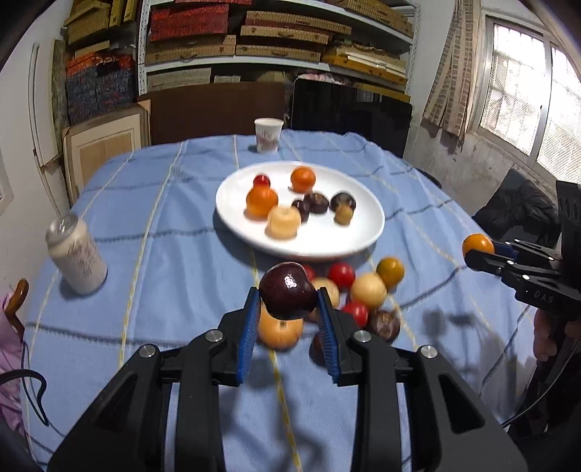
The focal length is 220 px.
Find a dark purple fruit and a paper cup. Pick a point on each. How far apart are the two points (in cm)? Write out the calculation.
Dark purple fruit: pixel (286, 296), depth ≈ 11.0 cm
Paper cup: pixel (267, 134), depth ≈ 50.3 cm
Difference across the image ≈ 29.0 cm
Depth difference = 50.3 - 11.0 = 39.3 cm
Distance = √(difference across the image² + depth difference²) = √(29.0² + 39.3²) = 48.8 cm
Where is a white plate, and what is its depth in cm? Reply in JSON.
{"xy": [326, 243], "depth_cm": 30.3}
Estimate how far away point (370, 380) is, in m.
0.06
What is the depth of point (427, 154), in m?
1.44
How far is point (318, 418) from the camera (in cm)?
14.5
